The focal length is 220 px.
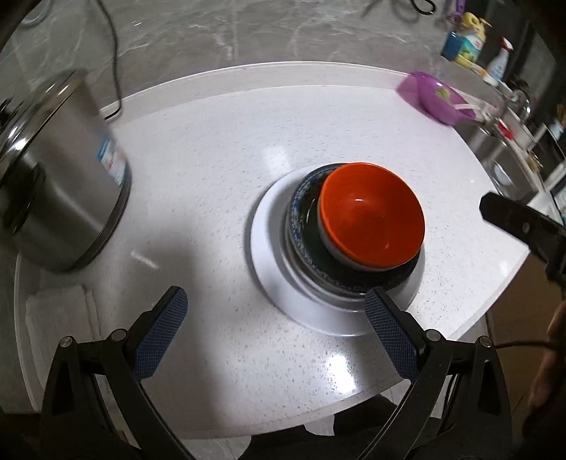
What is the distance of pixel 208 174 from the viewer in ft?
0.823

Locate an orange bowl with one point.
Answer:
[371,214]

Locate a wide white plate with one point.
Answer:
(269, 269)

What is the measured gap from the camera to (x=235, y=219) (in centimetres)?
22.6

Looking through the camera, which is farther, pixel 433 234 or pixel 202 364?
pixel 433 234

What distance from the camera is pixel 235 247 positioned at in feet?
0.696

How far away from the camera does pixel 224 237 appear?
0.710 feet

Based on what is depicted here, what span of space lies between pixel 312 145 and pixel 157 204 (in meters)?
0.217

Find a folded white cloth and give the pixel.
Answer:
(60, 315)

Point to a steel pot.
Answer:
(53, 188)

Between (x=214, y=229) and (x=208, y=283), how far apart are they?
0.057 m

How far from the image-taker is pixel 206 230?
0.717ft

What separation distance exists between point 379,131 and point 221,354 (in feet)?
1.251

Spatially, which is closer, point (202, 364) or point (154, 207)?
point (202, 364)

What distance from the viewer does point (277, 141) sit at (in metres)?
0.278

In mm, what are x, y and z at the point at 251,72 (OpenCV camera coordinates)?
(-56, -302, 320)

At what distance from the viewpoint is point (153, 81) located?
26.7cm

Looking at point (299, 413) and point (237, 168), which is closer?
point (299, 413)

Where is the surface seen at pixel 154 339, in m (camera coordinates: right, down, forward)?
(-0.052, 0.043, 0.070)

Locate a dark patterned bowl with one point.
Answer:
(304, 234)

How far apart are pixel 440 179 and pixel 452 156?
0.348ft

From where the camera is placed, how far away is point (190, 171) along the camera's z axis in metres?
0.252
